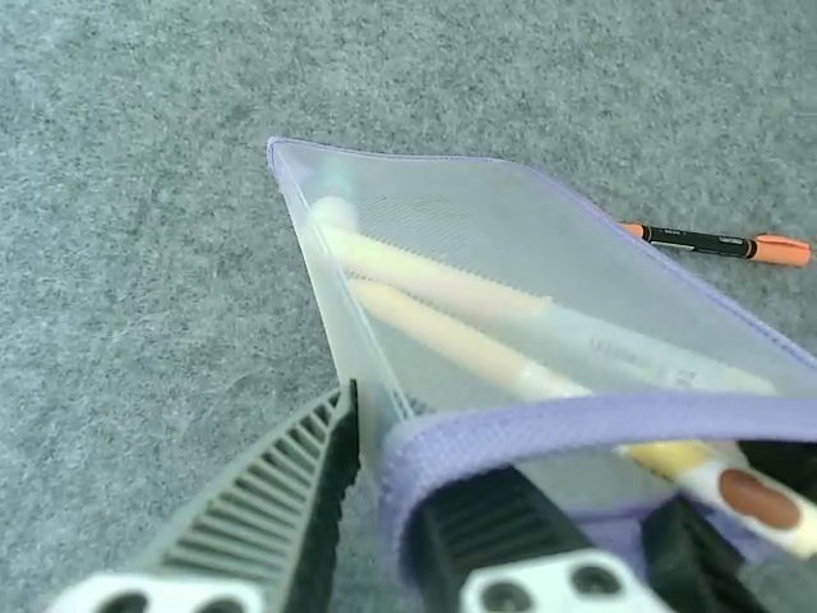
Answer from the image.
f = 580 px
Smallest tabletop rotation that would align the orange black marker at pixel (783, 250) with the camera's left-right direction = 5°
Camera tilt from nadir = 17°
